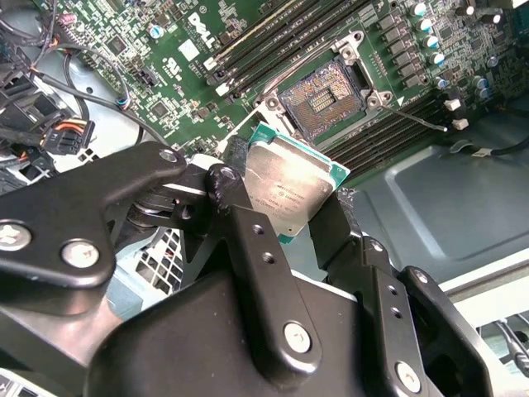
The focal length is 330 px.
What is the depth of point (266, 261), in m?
0.082
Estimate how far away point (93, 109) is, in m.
0.296
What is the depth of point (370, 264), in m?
0.110
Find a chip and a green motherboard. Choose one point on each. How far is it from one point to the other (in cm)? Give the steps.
Chip: pixel (324, 98), depth ~ 27.6 cm
Green motherboard: pixel (212, 68), depth ~ 26.2 cm
Offset across the image ~ 9.5 cm
Depth offset = 27.6 - 26.2 = 1.4 cm
Distance = sqrt(offset across the image**2 + depth offset**2) = sqrt(9.5**2 + 1.4**2) = 9.6 cm
